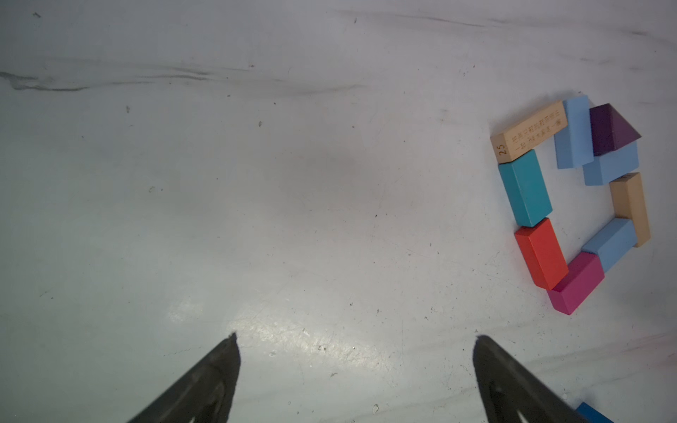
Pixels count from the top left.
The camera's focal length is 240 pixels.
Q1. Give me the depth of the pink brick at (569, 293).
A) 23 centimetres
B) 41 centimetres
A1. A

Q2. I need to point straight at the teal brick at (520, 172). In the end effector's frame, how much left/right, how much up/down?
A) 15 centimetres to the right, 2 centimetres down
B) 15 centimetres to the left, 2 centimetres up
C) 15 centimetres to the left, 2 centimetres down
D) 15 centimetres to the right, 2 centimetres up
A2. D

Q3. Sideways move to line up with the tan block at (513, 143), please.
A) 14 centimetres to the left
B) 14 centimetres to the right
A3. B

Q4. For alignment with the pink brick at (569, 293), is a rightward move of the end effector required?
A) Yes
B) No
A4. A

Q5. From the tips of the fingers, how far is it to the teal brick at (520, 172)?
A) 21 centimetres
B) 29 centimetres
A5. A

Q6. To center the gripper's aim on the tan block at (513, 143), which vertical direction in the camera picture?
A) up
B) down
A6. A

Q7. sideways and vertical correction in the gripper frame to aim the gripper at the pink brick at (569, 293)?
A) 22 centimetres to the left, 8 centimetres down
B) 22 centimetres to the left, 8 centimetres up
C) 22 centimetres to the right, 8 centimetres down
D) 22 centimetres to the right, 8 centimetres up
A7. C

